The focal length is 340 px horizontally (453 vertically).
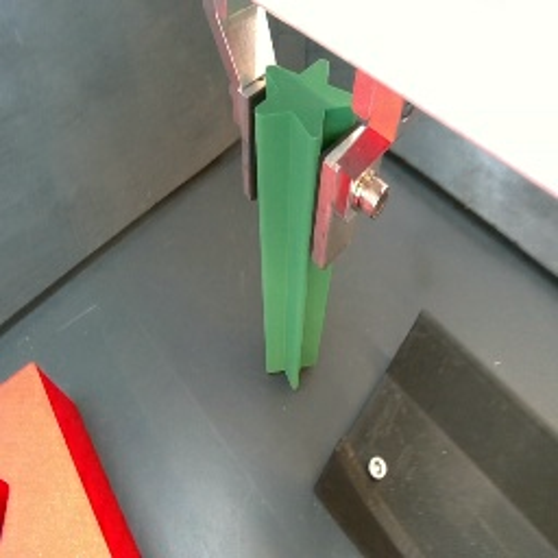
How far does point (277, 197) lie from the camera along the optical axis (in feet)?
0.466

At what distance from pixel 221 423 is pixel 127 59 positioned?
22.5 cm

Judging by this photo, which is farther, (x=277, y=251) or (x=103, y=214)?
(x=103, y=214)

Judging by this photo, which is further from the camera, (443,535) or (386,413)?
(386,413)

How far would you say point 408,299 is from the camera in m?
0.267

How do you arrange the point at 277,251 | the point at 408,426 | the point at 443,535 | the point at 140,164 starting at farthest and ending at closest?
the point at 140,164, the point at 408,426, the point at 443,535, the point at 277,251

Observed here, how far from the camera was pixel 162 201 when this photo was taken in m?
0.303

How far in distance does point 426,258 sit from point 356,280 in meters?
0.064

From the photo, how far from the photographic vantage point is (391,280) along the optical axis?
275mm

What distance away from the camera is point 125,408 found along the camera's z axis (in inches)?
8.83

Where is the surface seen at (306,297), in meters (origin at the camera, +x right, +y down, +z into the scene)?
(0.017, 0.006, 0.171)

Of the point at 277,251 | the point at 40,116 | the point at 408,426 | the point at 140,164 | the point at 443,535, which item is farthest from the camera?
the point at 140,164

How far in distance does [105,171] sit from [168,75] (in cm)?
8.2

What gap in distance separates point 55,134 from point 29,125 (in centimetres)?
1.6

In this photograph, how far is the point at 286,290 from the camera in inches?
6.91

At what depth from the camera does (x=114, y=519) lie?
0.177 metres

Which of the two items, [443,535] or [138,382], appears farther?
[138,382]

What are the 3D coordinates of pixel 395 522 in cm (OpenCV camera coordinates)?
(5.3, 7.8, 14.6)

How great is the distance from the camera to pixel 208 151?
316 mm

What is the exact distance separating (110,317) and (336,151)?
0.206 meters

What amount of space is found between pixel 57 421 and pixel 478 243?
1.056 feet

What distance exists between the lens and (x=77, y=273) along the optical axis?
26.8 centimetres

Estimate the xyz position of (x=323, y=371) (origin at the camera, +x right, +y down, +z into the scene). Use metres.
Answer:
(0.036, 0.047, 0.240)
